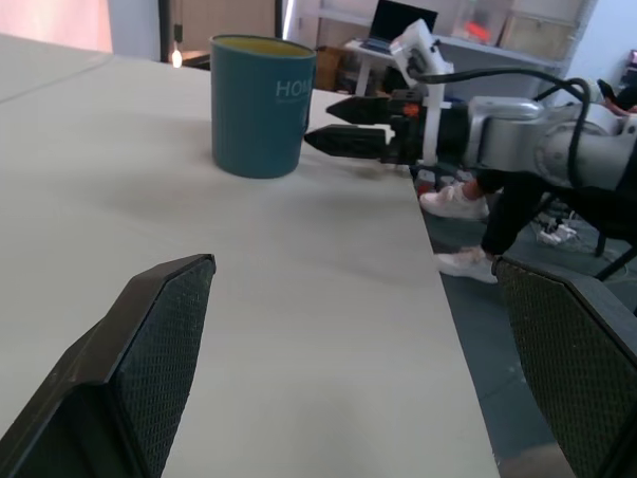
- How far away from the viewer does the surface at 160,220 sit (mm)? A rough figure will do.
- 269 mm
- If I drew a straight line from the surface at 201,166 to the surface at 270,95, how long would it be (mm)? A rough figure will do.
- 86 mm
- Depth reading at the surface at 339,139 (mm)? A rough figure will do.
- 381 mm
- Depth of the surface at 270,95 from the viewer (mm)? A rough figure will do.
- 312 mm
